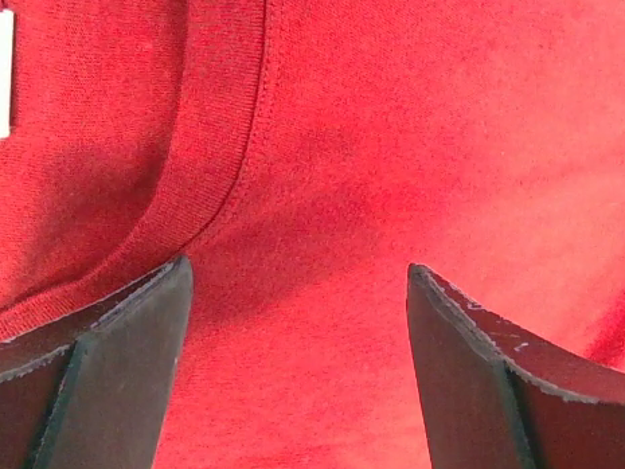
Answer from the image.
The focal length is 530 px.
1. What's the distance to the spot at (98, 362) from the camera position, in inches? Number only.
3.6
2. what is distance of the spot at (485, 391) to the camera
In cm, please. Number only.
7.9
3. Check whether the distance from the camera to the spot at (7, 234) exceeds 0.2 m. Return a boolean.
False
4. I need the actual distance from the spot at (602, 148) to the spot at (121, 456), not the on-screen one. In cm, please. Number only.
19.4
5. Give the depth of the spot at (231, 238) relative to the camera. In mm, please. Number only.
153
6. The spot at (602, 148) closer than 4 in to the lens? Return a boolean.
False
